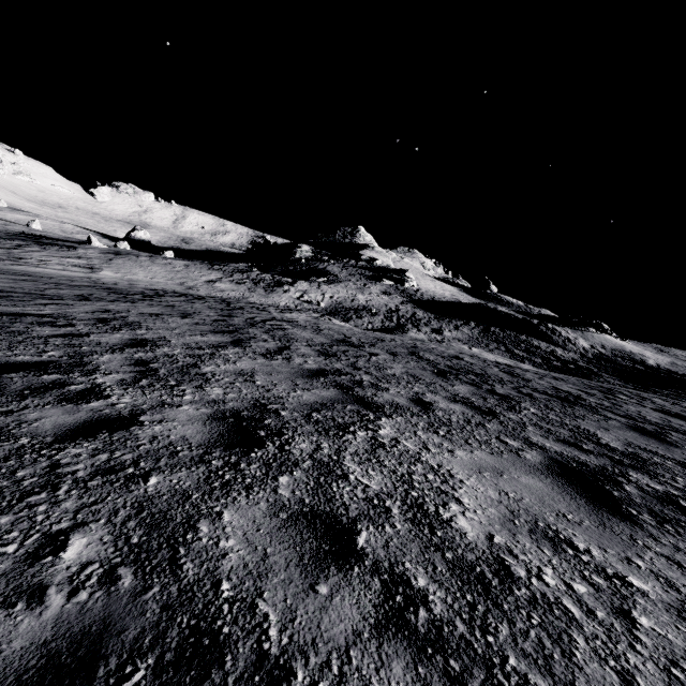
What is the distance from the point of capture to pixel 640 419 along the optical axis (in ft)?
24.0

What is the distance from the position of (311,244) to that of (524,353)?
192 feet

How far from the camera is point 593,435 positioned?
5.13 meters

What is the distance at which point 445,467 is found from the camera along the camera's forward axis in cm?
286

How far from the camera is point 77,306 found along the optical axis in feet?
29.3

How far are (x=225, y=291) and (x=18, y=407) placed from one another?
25396 mm

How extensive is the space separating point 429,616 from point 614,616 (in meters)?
0.89

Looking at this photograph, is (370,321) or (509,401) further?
(370,321)

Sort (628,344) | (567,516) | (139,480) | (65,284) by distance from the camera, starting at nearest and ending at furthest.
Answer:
1. (139,480)
2. (567,516)
3. (65,284)
4. (628,344)

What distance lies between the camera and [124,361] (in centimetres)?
464

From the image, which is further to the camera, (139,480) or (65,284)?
(65,284)

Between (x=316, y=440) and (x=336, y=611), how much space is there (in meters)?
1.75

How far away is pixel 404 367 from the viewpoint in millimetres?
8961

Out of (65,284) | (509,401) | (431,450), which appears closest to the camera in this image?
(431,450)

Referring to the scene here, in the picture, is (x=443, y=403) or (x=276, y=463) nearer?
(x=276, y=463)

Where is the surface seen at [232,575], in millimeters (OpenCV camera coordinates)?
(-424, 886, 1310)

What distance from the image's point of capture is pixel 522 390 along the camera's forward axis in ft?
28.3

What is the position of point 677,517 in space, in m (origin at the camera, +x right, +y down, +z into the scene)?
(2.74, 1.42, 2.80)

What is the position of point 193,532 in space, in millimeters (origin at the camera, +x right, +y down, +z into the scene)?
(-666, 842, 1527)

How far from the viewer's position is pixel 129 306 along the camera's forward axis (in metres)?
10.9

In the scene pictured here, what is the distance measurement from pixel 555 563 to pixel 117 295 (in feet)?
50.6

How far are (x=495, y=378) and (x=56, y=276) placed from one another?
19.8m

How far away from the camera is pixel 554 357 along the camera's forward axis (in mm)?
25125
